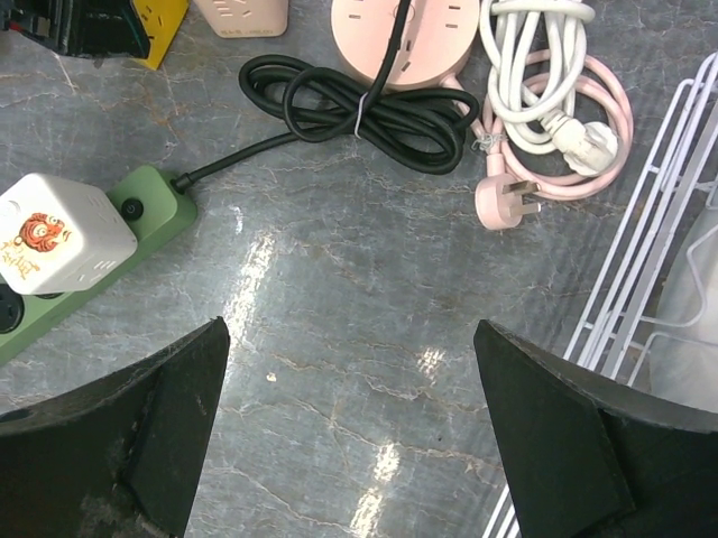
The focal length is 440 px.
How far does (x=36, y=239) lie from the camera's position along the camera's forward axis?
0.25m

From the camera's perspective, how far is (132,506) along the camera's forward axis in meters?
0.09

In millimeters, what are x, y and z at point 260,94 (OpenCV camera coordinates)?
(-71, -129, 322)

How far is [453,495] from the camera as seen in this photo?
12.33 inches

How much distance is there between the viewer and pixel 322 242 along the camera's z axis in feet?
1.07

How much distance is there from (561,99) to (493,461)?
0.809ft

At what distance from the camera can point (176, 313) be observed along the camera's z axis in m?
0.34

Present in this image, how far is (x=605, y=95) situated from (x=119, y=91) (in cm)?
36.1

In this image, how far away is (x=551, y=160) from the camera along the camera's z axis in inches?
12.24

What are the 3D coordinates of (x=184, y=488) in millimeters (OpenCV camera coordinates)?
(-44, 56, 112)

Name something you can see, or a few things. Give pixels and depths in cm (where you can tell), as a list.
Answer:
- pink round socket (408, 35): 29.4 cm
- white cube (57, 230): 25.1 cm
- coiled black cable (424, 110)
- strip (164, 211): 30.9 cm

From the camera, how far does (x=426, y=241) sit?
319 mm

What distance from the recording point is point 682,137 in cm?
29.0

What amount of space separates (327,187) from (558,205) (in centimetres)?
16.7

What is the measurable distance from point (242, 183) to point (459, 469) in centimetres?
26.4

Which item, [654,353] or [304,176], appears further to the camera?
[304,176]

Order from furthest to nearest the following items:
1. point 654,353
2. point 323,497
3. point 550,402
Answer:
point 323,497 → point 654,353 → point 550,402

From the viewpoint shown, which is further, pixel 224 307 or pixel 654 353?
pixel 224 307
